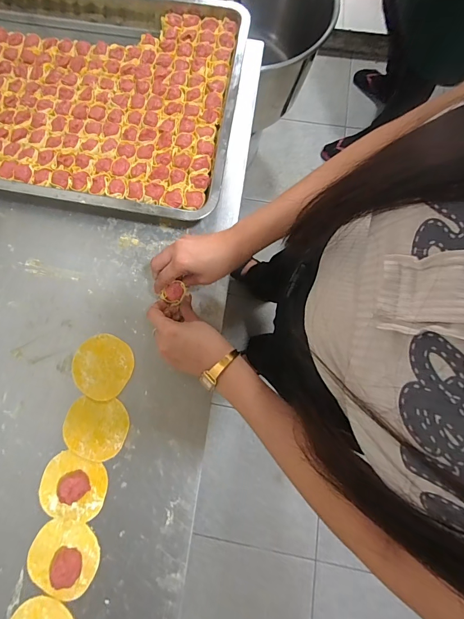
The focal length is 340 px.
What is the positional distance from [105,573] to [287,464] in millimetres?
267

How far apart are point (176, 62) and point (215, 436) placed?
1.071 meters

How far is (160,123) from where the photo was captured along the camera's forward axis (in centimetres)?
48.0

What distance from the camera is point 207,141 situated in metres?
0.486

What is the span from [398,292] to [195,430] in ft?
1.137

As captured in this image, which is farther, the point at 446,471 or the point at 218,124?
the point at 218,124

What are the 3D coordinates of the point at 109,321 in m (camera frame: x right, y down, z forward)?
(-0.179, 0.012, 0.467)

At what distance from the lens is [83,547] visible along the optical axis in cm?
43.3

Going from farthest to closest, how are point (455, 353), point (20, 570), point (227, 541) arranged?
point (227, 541), point (20, 570), point (455, 353)

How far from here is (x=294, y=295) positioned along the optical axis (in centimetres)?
39.7

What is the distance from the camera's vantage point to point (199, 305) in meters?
0.487

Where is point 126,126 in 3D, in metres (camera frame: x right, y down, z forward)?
(-0.167, -0.285, 0.473)

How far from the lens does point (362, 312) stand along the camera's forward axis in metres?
0.273

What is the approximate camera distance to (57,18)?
1.648 ft

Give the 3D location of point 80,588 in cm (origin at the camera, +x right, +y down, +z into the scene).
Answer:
(-18.4, 31.7, 42.4)

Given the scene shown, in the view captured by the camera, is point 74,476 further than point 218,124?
No

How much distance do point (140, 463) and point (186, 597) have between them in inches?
36.93

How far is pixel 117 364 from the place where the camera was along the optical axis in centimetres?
46.3

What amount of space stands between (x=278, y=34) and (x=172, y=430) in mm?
1202

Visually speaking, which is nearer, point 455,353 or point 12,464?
point 455,353

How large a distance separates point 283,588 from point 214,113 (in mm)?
1329

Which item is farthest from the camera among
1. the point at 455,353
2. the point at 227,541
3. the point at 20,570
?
the point at 227,541

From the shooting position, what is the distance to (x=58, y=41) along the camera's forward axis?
1.541 ft
